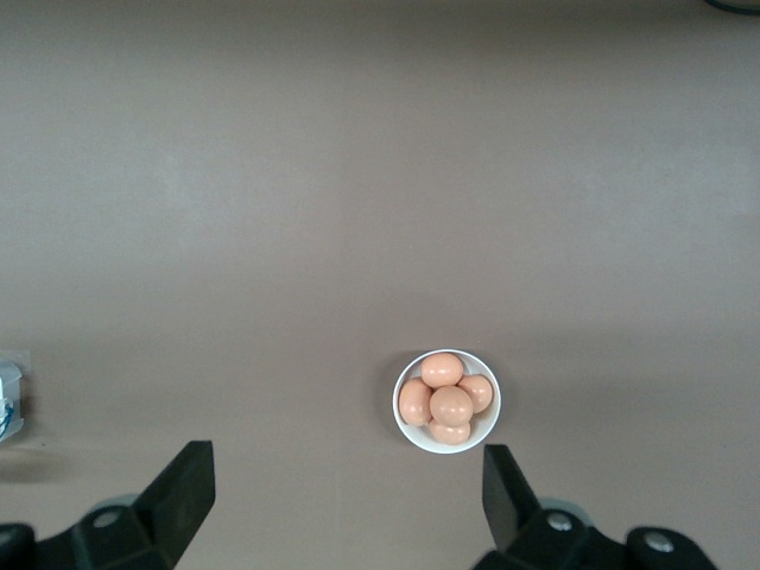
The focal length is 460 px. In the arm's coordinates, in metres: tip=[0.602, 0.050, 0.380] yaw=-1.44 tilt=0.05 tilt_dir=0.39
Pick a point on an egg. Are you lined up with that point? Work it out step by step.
Egg: at (479, 388)
Where the gripper would land: (375, 316)
Error right in the picture ≈ 0.114 m
Error up in the picture ≈ -0.076 m
Picture right, in the arm's axes = (cos(yaw), sin(yaw)) = (cos(-1.44), sin(-1.44)) = (0.130, -0.991)
Picture up, in the arm's axes = (-sin(yaw), cos(yaw)) = (0.991, 0.130)
Move = error right × picture right + error up × picture up = 0.114 × (0.130, -0.991) + (-0.076) × (0.991, 0.130) = (-0.060, -0.123) m
Goal = tip + move = (0.602, 0.050) + (-0.060, -0.123) = (0.542, -0.073) m
Length of the move = √((-0.060)² + (-0.123)²) = 0.137 m
Lined up (within 0.02 m)? 0.137 ≥ 0.02, so no
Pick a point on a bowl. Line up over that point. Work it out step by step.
Bowl: at (483, 420)
Where the gripper would land: (375, 316)
Error right in the picture ≈ 0.122 m
Error up in the picture ≈ -0.116 m
Picture right, in the arm's axes = (cos(yaw), sin(yaw)) = (cos(-1.44), sin(-1.44)) = (0.130, -0.991)
Picture up, in the arm's axes = (-sin(yaw), cos(yaw)) = (0.991, 0.130)
Move = error right × picture right + error up × picture up = 0.122 × (0.130, -0.991) + (-0.116) × (0.991, 0.130) = (-0.099, -0.136) m
Goal = tip + move = (0.602, 0.050) + (-0.099, -0.136) = (0.503, -0.086) m
Length of the move = √((-0.099)² + (-0.136)²) = 0.168 m
Lined up before the move (within 0.02 m)? 0.168 ≥ 0.02, so no
